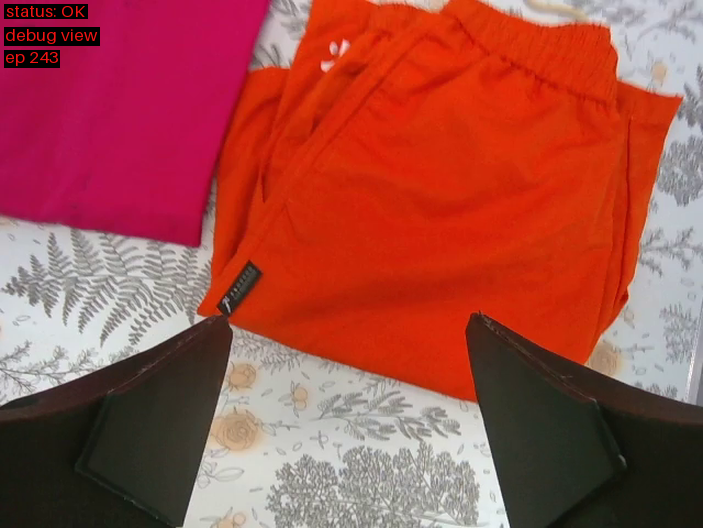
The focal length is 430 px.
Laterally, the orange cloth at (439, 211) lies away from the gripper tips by 6.0 cm right.
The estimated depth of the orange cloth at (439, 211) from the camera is 29.2 cm.
